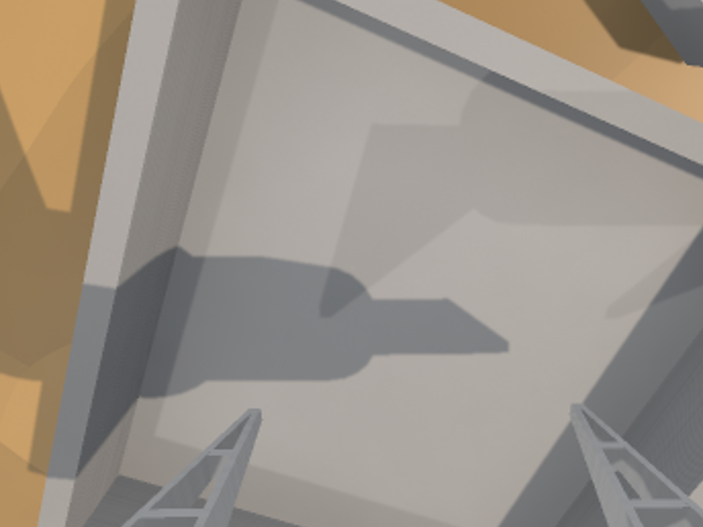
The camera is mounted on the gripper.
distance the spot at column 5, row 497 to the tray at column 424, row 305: 7.5 in.
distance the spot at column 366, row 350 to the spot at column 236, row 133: 3.2 in.
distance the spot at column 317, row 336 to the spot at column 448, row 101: 3.5 in.
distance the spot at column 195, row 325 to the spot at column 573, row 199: 5.1 in.
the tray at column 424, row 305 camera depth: 6.2 in.
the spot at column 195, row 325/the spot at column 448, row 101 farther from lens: The spot at column 195, row 325.
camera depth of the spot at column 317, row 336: 6.7 in.
